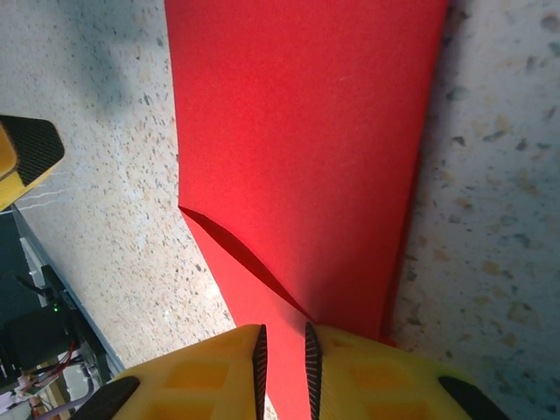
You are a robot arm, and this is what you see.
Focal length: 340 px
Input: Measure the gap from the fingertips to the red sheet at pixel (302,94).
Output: 6.4 centimeters
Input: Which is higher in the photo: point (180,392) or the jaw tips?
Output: the jaw tips
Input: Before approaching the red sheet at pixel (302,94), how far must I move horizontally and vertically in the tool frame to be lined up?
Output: 0.4 centimeters to the right and 6.2 centimeters up
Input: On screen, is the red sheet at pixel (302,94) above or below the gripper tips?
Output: above
